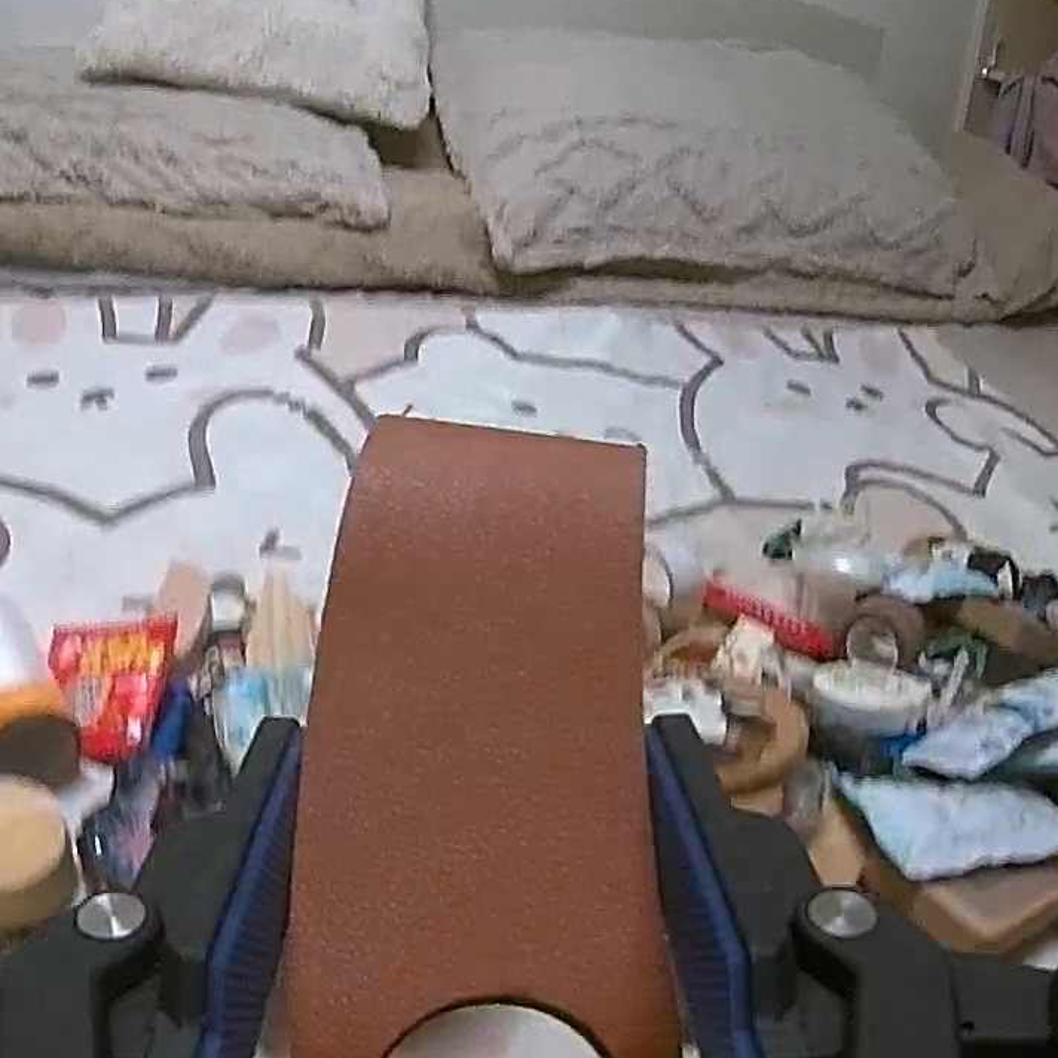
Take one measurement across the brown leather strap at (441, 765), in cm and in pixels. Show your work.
Real size ≈ 4.2 cm
Edge pixels: (302, 775), (642, 753)
Size in the image = √((642 - 302)² + (775 - 753)²) = 341 px
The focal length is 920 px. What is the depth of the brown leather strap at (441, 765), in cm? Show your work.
Depth = focal length × real size / size in the image = 920 × 4.2 / 341 = 11.3 cm
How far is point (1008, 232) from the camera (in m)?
1.069
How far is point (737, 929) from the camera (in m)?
0.077
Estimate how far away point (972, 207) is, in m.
1.097
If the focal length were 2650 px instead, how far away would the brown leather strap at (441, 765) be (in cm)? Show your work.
Depth = focal length × real size / size in the image = 2650 × 4.2 / 341 = 32.6 cm
